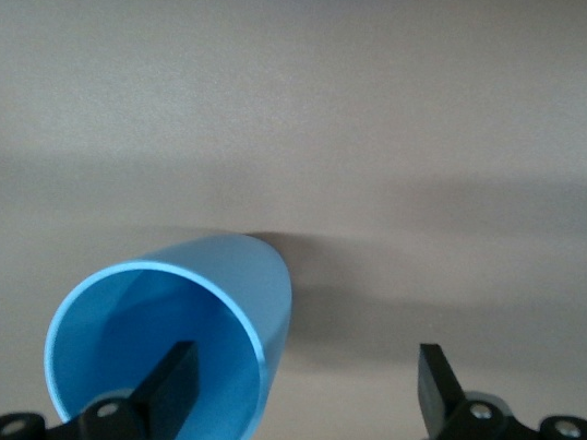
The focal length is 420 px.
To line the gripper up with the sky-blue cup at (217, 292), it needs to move 28 mm to the left.
